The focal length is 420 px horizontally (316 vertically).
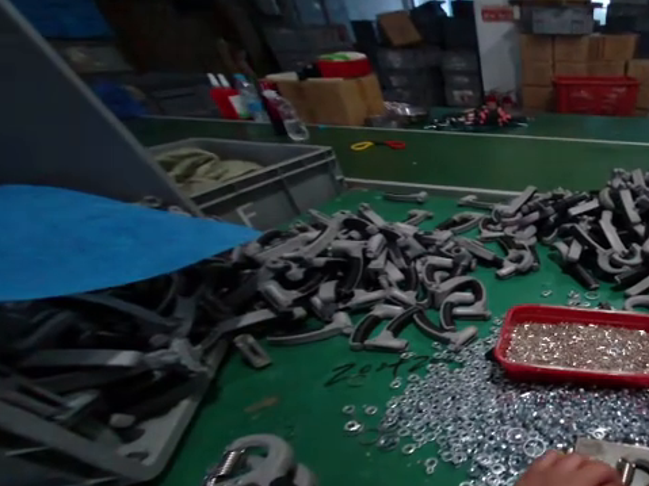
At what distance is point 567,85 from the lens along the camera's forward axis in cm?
309.4

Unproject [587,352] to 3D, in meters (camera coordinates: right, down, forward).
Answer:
(0.277, 0.169, 0.418)

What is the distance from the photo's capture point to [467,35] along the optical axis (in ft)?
22.822

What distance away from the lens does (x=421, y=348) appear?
0.573 meters

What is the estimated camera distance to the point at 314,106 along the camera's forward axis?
1874 millimetres

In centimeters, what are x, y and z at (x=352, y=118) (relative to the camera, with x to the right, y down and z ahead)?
(11.5, -64.7, 190.4)

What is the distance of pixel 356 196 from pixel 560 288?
2.248 ft

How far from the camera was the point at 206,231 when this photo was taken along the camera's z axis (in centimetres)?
64.8

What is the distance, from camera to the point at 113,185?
0.695 meters

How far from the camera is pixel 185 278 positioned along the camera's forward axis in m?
0.683

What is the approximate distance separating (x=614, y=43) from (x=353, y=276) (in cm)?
435.5

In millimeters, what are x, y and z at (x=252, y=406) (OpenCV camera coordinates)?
(-79, 254, 576)

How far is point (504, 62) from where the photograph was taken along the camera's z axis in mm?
4178

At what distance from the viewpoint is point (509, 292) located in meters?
0.646
